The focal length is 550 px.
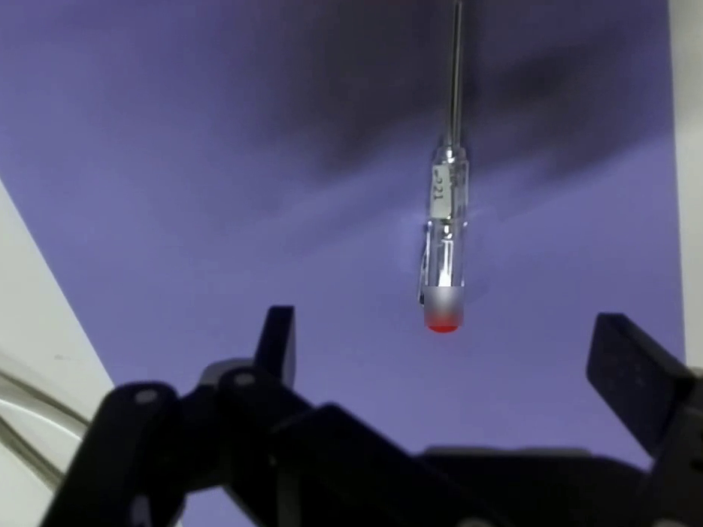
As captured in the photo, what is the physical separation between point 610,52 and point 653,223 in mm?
74

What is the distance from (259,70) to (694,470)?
0.181m

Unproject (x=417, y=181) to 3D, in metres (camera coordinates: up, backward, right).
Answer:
(0.033, -0.223, 0.027)

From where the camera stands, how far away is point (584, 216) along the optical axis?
0.758 ft

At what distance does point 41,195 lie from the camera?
0.222 meters

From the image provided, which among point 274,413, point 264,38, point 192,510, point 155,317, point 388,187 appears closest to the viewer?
point 274,413

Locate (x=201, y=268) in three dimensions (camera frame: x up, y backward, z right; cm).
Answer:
(-0.2, -23.6, -6.4)

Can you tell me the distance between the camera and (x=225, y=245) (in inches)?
9.13

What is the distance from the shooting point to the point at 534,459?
0.096 meters

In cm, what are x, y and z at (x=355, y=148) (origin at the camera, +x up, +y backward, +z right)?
(4.5, -21.7, 0.1)

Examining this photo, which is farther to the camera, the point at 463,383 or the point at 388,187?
the point at 463,383

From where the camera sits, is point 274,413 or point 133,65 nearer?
point 274,413

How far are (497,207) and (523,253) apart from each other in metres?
0.025

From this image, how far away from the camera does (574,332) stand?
0.832 feet

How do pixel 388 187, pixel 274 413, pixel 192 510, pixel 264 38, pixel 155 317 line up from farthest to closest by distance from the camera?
1. pixel 192 510
2. pixel 155 317
3. pixel 388 187
4. pixel 264 38
5. pixel 274 413

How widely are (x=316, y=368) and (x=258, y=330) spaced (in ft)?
0.109

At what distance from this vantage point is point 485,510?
0.239ft

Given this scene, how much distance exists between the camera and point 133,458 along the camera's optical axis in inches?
3.51

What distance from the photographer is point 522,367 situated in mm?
261

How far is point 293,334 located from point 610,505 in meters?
0.084

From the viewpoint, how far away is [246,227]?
0.229 meters

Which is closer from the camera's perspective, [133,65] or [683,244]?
[133,65]

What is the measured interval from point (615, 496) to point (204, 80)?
0.608 feet
